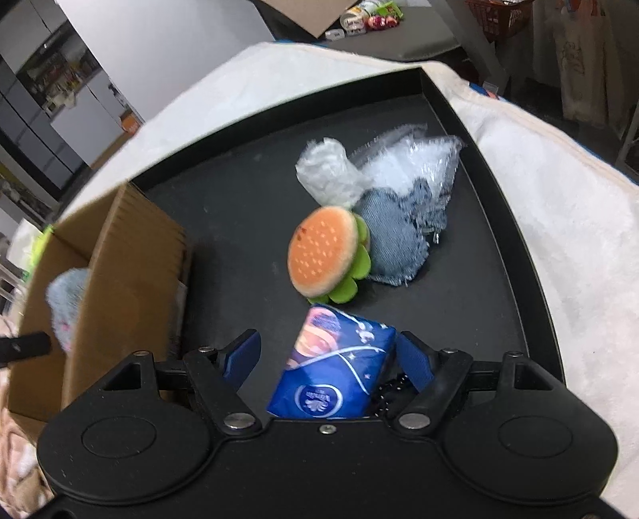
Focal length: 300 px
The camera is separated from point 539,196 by 17.2cm.
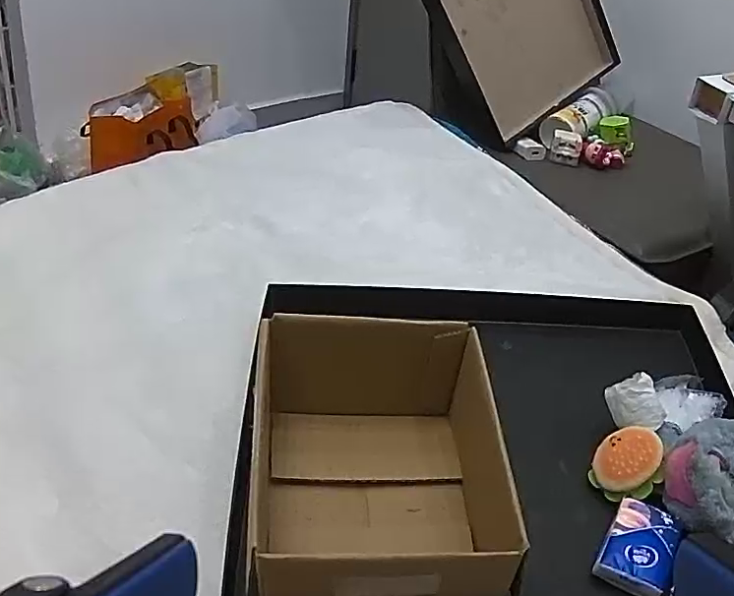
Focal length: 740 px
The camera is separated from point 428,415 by 55.5cm.
